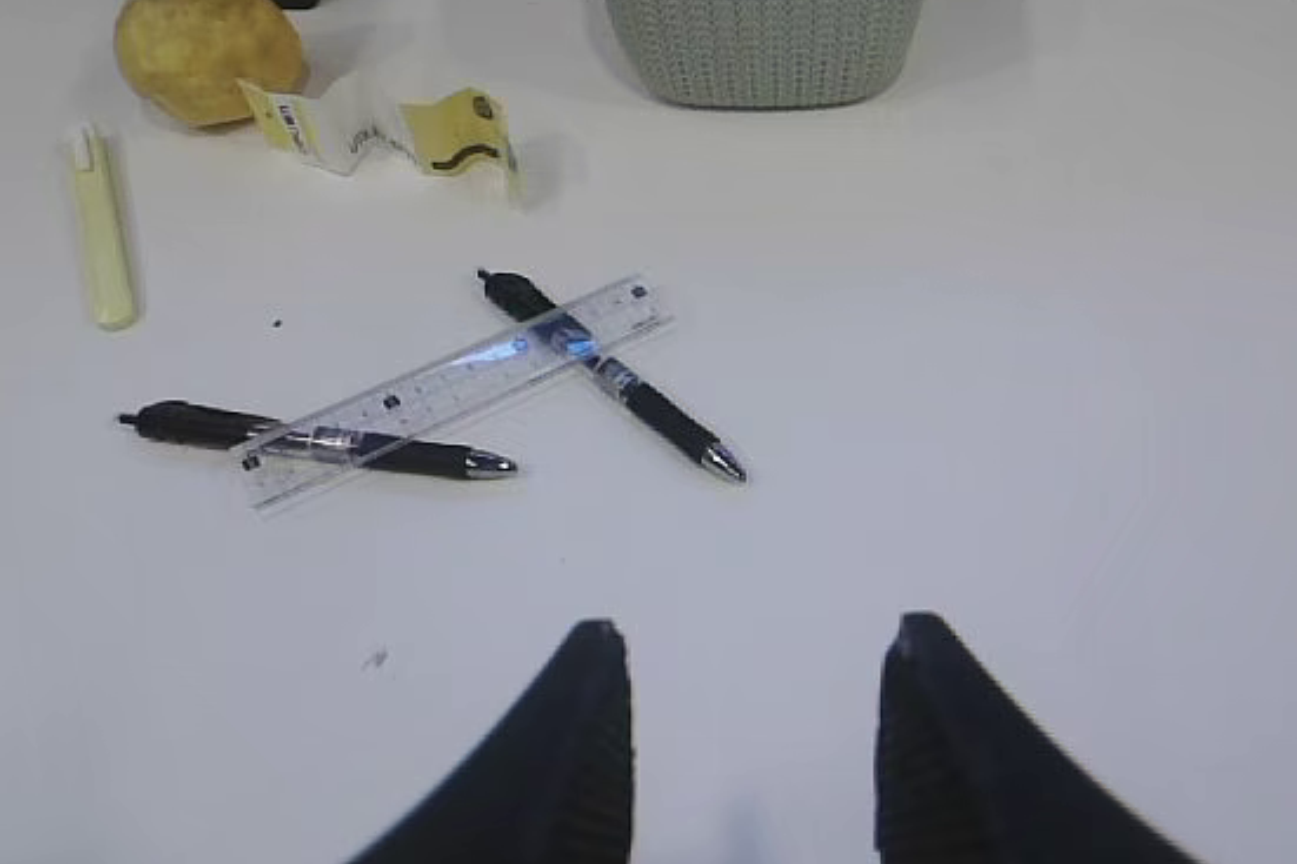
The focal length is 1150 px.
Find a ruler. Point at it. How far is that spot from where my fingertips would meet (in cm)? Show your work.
Where the fingertips would meet: pixel (746, 653), depth ~ 12.1 cm
Ruler: pixel (410, 406), depth ~ 40.9 cm
Forward = object depth - fingertip depth = 40.9 - 12.1 = 28.8 cm
Right of the fingertips ~ -12.1 cm
Down from the fingertips ~ -2.7 cm
Distance = sqrt(forward**2 + right**2 + down**2) = sqrt(28.8**2 + (-12.1)**2 + (-2.7)**2) = 31.4 cm
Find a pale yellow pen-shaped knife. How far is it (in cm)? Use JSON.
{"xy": [107, 264], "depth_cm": 46.8}
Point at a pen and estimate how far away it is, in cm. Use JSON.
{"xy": [514, 295], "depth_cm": 44.4}
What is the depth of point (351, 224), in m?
0.486
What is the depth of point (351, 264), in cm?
47.1
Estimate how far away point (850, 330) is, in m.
0.438
